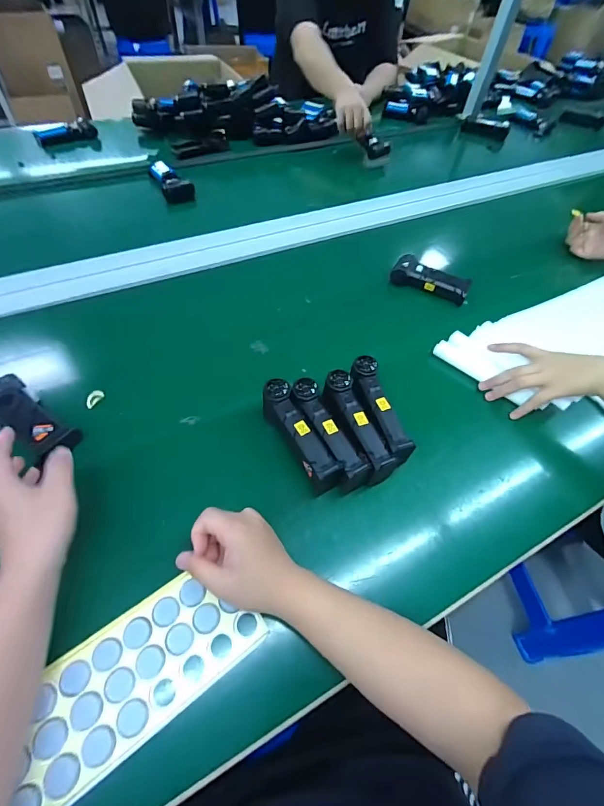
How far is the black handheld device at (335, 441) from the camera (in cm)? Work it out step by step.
Endpoints: (298, 379), (360, 486)
Actual size ~ 16.8 cm
Size in pixels = sqrt((360 - 298)**2 + (486 - 379)**2) = 124 px
Focal length ~ 360 px
Distance = focal length * actual size / size in pixels = 360 * 16.8 / 124 = 48.8 cm
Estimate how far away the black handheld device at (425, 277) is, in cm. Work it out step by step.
Endpoints: (392, 267), (468, 291)
Actual size ~ 16.1 cm
Size in pixels = sqrt((468 - 392)**2 + (291 - 267)**2) = 80 px
Distance = focal length * actual size / size in pixels = 360 * 16.1 / 80 = 72.5 cm
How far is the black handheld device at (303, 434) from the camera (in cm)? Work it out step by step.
Endpoints: (266, 382), (330, 489)
Actual size ~ 16.6 cm
Size in pixels = sqrt((330 - 266)**2 + (489 - 382)**2) = 125 px
Distance = focal length * actual size / size in pixels = 360 * 16.6 / 125 = 47.8 cm
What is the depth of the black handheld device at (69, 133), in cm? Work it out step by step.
Endpoints: (35, 138), (96, 128)
Actual size ~ 17.0 cm
Size in pixels = sqrt((96 - 35)**2 + (138 - 128)**2) = 62 px
Distance = focal length * actual size / size in pixels = 360 * 17.0 / 62 = 98.7 cm
